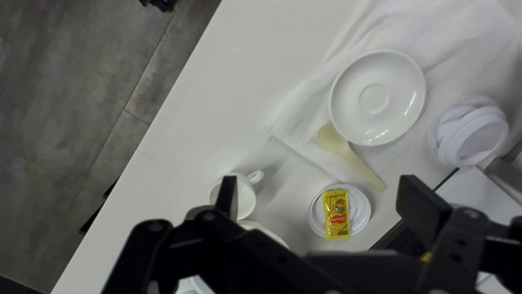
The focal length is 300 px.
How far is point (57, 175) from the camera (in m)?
1.441
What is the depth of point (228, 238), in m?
0.096
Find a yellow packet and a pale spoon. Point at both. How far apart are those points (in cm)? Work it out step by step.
Yellow packet: at (337, 214), depth ~ 43.9 cm
Pale spoon: at (346, 155), depth ~ 40.7 cm
Difference in the image plane ~ 8.8 cm
Depth difference = 43.9 - 40.7 = 3.2 cm
Total distance = sqrt(difference in the image plane**2 + depth difference**2) = sqrt(8.8**2 + 3.2**2) = 9.4 cm
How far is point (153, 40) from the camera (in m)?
1.212
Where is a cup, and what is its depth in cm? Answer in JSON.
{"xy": [245, 197], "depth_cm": 41.4}
